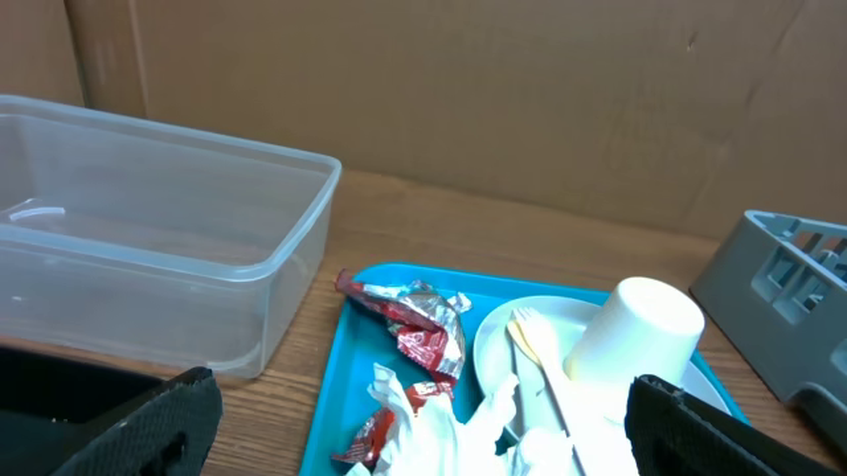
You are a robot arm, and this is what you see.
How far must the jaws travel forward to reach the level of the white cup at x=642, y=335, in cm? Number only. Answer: 14.9
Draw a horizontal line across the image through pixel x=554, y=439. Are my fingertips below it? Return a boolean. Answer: false
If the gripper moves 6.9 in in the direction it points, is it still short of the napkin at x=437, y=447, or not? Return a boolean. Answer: false
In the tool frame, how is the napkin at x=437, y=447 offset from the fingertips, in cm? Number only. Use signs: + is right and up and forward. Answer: (0.7, -10.9, 7.0)
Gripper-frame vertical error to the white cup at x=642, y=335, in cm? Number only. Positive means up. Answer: -10.4
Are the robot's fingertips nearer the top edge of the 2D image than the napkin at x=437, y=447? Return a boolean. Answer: true
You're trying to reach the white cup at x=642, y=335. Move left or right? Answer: right
